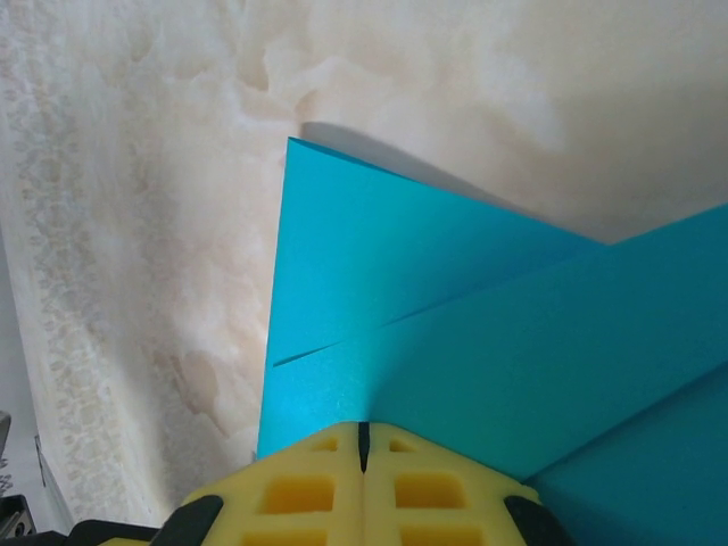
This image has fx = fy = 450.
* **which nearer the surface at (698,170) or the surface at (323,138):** the surface at (698,170)
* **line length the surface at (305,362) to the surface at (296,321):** 10 millimetres
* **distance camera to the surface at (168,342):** 175 millimetres
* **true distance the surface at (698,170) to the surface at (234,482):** 74 millimetres
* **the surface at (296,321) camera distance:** 103 millimetres
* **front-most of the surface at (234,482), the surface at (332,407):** the surface at (234,482)
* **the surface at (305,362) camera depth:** 103 millimetres
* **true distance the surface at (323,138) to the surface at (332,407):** 57 millimetres
